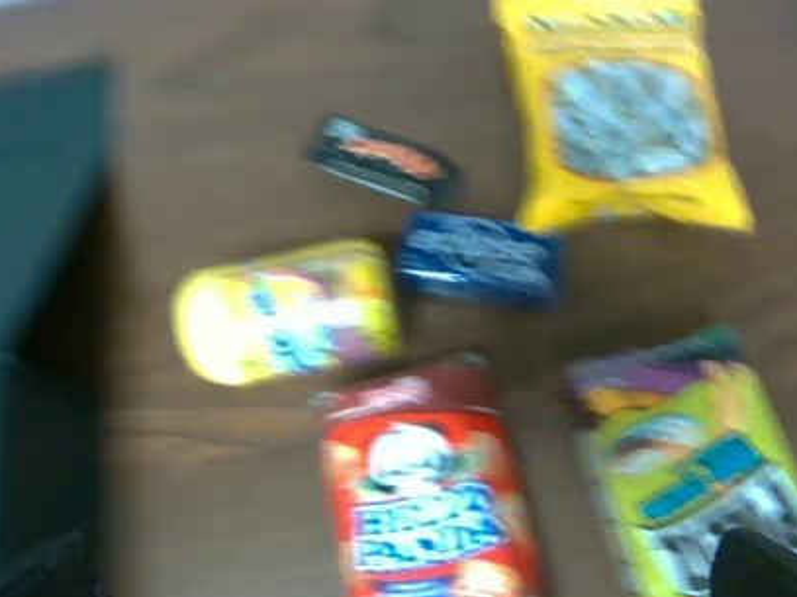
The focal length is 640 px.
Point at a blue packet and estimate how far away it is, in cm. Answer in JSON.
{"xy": [468, 257], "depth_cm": 31.5}
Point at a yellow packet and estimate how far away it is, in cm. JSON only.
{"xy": [608, 57], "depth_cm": 34.1}
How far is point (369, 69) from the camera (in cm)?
39.1
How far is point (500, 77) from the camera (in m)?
0.376
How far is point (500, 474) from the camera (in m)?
0.266
